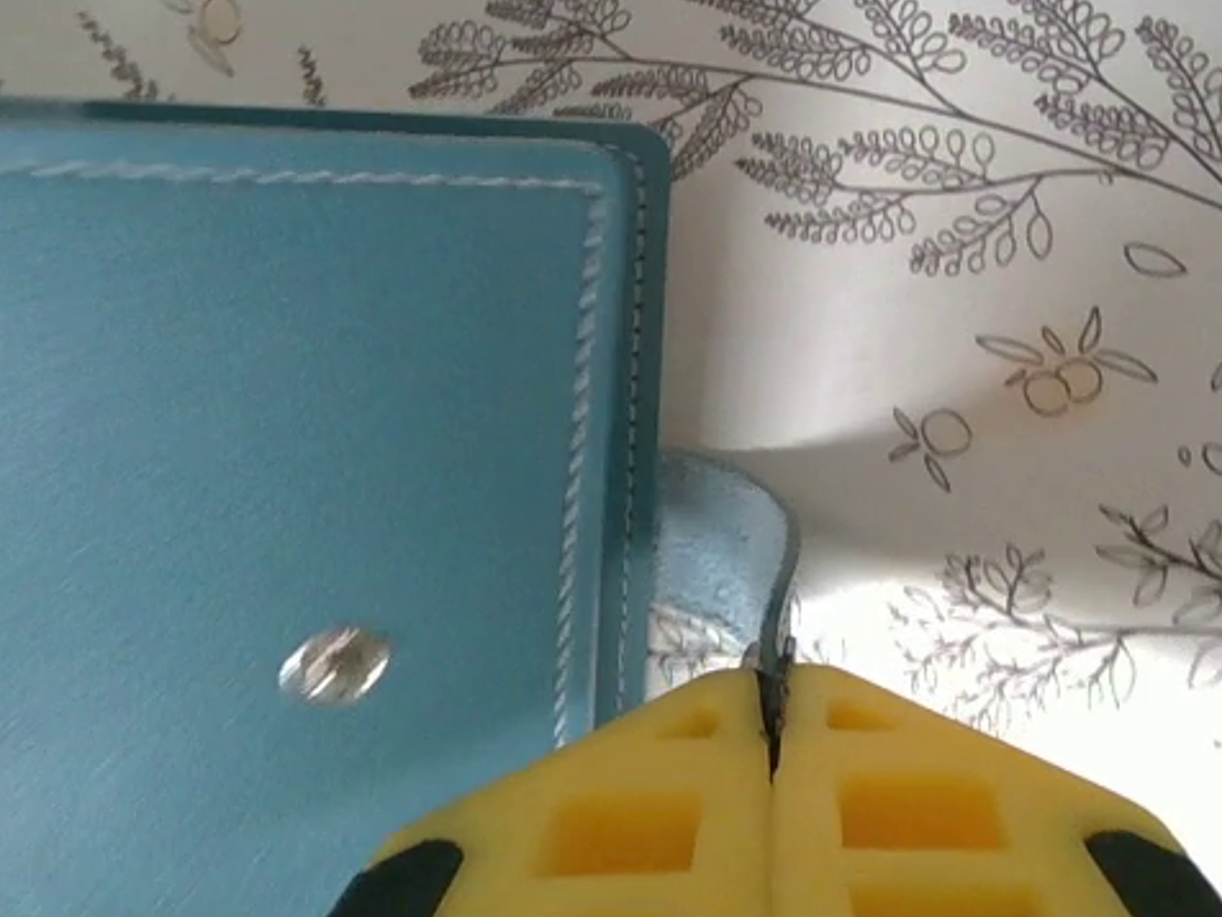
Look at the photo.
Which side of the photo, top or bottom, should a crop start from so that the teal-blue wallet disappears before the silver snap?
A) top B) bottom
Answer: A) top
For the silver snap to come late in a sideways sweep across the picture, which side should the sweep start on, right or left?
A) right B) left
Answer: A) right
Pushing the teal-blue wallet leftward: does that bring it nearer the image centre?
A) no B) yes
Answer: A) no
